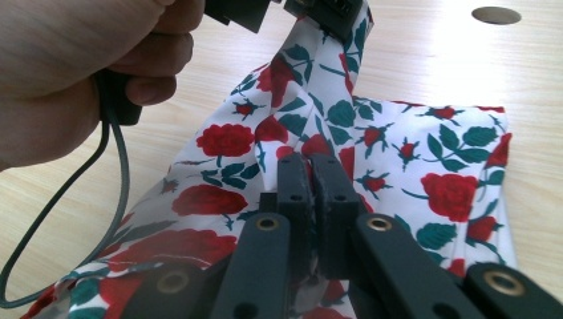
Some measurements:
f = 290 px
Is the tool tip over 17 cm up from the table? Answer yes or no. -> no
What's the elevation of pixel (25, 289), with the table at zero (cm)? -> 0
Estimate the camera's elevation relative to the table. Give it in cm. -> 16
